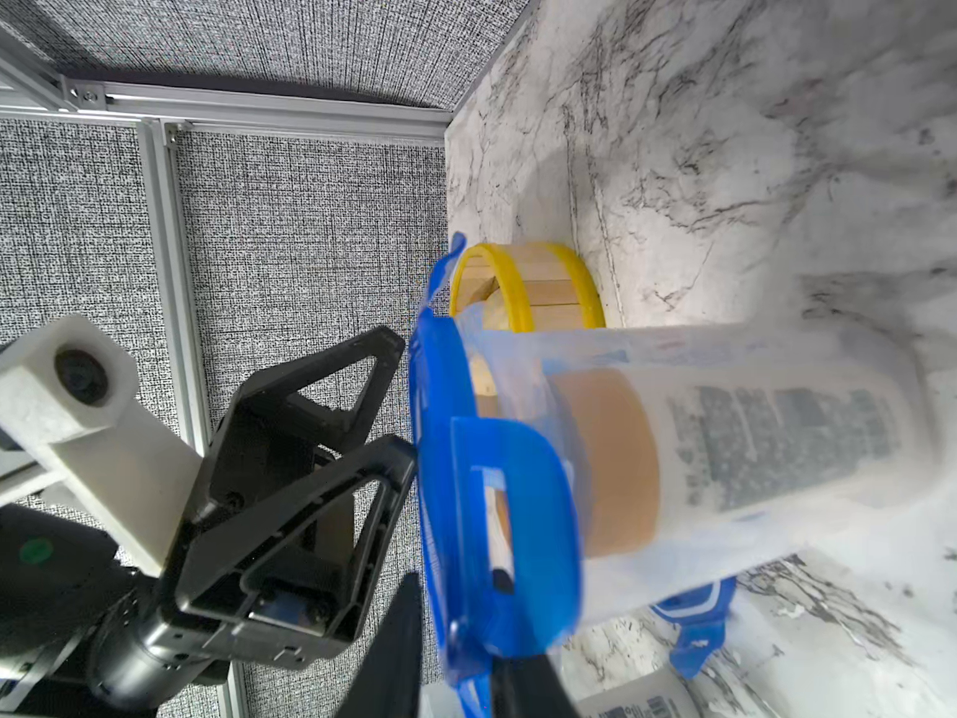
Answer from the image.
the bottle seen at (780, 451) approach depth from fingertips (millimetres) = 23
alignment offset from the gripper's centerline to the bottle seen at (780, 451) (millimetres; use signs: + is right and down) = [82, -21]
